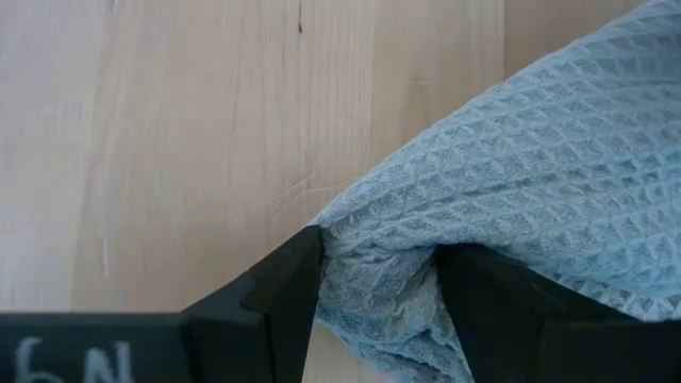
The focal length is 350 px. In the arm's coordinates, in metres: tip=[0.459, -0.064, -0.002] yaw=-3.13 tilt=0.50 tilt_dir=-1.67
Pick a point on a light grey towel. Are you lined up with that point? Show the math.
Light grey towel: pixel (537, 177)
Spot straight below the gripper: (374, 251)
Gap right in the picture ≈ 0.044 m
Gap up in the picture ≈ 0.021 m
Picture right, in the arm's axes = (cos(yaw), sin(yaw)) = (cos(-3.13), sin(-3.13)) = (-1.000, -0.012)
Picture up, in the arm's axes = (-sin(yaw), cos(yaw)) = (0.012, -1.000)
Move = gap right × picture right + gap up × picture up = 0.044 × (-1.000, -0.012) + 0.021 × (0.012, -1.000) = (-0.044, -0.022) m
New position = tip + move = (0.459, -0.064) + (-0.044, -0.022) = (0.415, -0.086) m
Length of the move = √((-0.044)² + (-0.022)²) = 0.049 m
Lined up (within 0.02 m)? 0.049 ≥ 0.02, so no
